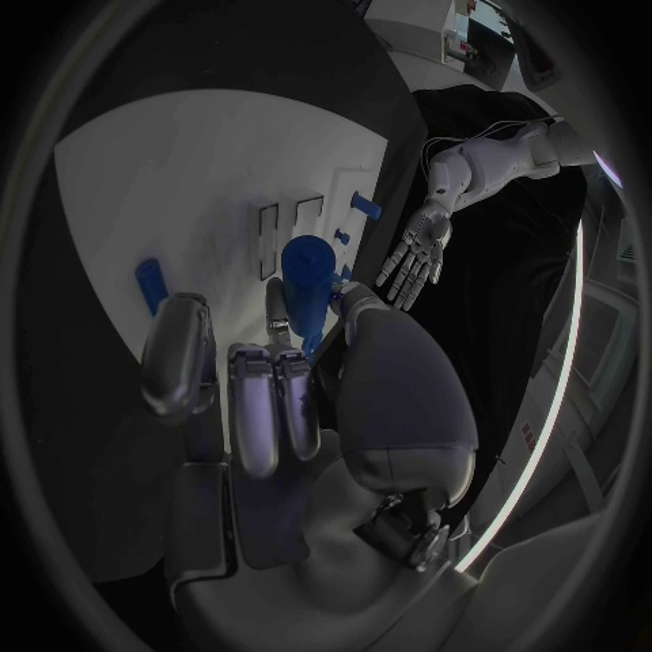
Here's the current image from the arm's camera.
what is distance of the spot at <198, 167> to the camera
Give it in cm. Leave out the unit.
7.3
Tell me whether the spot at <408, 147> is closer to the camera than the spot at <270, 208>.
no
Guess how far the spot at <186, 165> is from the lens. Give it in cm. Leave out the unit.
6.6
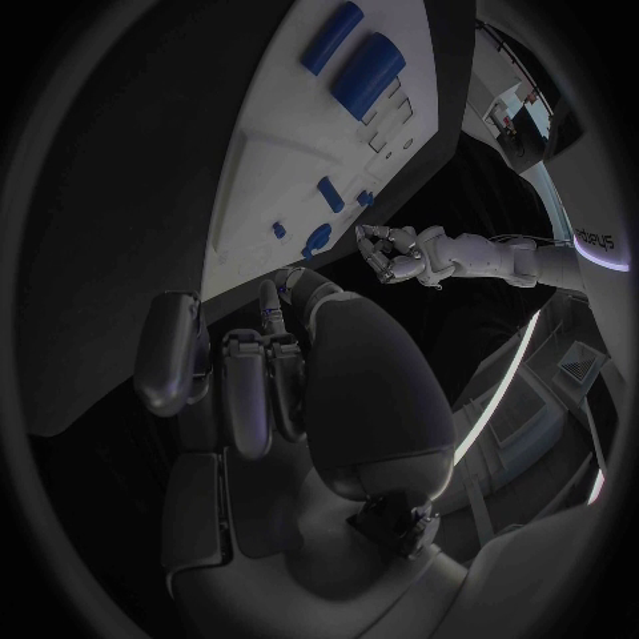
what is distance of the spot at <230, 314> to the camera
Give it in cm. Leave out the unit.
39.9
Tell me whether the spot at <189, 212> is closer to the camera than the spot at <409, 191>.
yes
Guess how far the spot at <226, 240> is from the lens. Give it in cm. Leave out the unit.
16.0
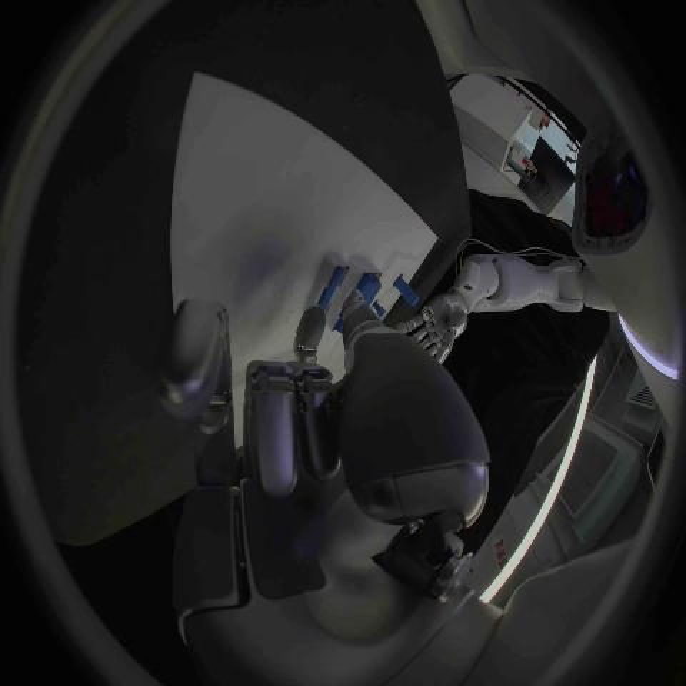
what is distance of the spot at <270, 150> to the camera
Give it in cm. Leave out the unit.
7.7
Tell me whether the spot at <365, 222> is closer to the camera than the spot at <216, 239>.
no
Guess how far the spot at <286, 160> is from the lens. Give it in cm. Leave out the unit.
8.7
